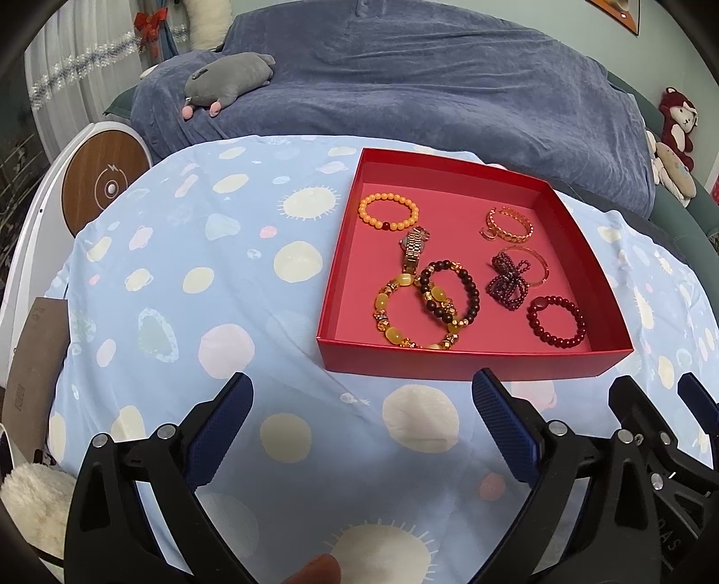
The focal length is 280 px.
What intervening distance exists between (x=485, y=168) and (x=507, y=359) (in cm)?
23.4

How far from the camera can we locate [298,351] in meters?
0.188

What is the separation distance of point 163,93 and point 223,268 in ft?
3.474

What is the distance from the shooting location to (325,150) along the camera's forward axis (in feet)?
1.274

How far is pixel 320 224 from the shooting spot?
27.4 centimetres

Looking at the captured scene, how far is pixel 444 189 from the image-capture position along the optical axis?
31.0 cm

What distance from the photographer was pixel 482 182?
0.292 meters

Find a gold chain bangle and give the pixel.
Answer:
[511,223]

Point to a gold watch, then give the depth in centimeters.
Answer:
(412, 247), 23.7 centimeters

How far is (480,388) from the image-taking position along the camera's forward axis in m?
0.098

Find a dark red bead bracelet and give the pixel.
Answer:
(556, 320)

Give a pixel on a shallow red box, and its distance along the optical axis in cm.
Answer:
[472,360], 14.9 cm

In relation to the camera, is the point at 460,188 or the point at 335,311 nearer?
the point at 335,311

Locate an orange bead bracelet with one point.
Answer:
[389, 210]

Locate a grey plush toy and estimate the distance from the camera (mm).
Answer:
[229, 76], 719 mm

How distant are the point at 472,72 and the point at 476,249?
1095 mm

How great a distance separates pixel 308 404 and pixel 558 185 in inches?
39.94

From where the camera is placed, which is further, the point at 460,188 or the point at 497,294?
the point at 460,188

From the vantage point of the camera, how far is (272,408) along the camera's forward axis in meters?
0.163

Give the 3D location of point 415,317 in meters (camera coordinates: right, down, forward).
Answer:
(0.043, 0.019, 0.208)

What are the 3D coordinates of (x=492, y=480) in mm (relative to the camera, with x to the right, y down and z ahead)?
(85, 121, 133)

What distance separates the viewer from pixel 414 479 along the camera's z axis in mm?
137

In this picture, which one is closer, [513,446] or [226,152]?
[513,446]
